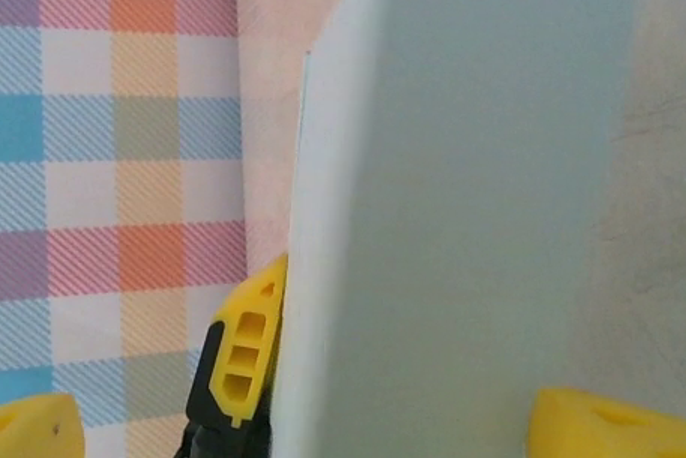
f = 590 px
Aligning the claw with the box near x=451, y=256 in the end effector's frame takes 23 mm to the right and 23 mm up.
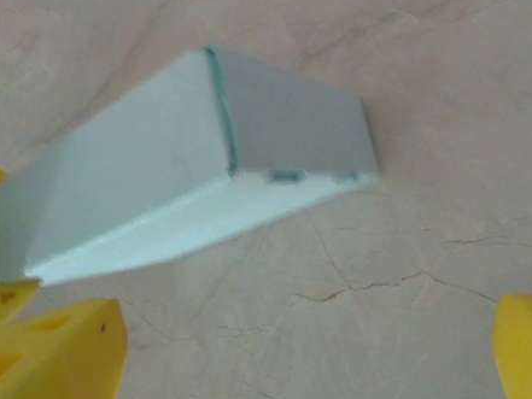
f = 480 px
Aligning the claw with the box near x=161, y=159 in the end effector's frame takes 46 mm to the left and 1 mm up.
